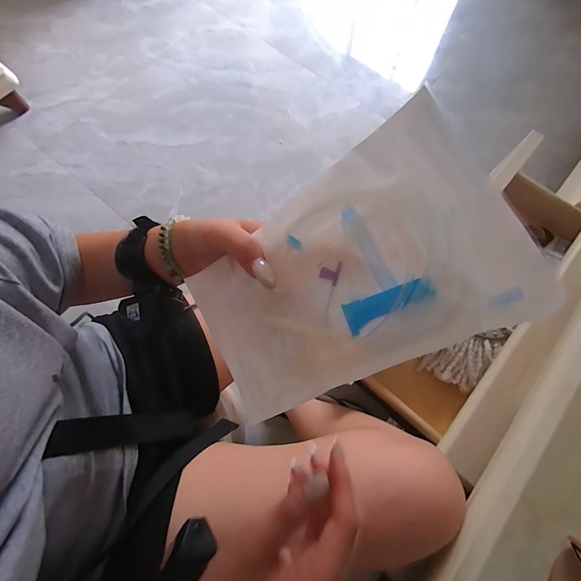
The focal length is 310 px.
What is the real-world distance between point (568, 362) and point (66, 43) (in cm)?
161.0

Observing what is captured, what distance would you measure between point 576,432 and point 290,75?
44.41 inches

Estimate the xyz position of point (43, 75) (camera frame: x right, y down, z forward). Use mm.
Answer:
(-839, -731, 1043)

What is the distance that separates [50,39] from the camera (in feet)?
3.585

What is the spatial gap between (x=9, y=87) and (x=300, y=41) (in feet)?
3.013

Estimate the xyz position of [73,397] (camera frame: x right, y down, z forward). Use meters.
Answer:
(-0.231, 0.114, 0.327)

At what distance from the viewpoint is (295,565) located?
17.3 cm

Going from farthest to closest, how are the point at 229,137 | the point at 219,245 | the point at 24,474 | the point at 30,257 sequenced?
the point at 229,137 → the point at 30,257 → the point at 24,474 → the point at 219,245

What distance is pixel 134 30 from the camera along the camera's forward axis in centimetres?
106.6

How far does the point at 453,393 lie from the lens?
0.554m

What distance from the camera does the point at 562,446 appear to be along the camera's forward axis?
0.313m

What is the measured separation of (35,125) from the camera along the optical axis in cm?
100.6

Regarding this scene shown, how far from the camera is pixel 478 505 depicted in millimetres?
319

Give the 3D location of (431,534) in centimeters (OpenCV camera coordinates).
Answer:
(13.1, 22.8, 28.7)

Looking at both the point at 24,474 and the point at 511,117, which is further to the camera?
the point at 511,117

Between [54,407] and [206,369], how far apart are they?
18.0 centimetres

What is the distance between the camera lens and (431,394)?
1.873ft

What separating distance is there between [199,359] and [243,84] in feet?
3.152

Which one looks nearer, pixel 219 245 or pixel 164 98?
pixel 219 245

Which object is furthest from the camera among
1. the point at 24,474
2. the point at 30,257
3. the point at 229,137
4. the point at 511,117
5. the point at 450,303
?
the point at 511,117

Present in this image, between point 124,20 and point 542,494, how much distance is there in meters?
1.622

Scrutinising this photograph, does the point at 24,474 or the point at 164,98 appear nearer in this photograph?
the point at 24,474

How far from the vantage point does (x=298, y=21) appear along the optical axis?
108.4 centimetres
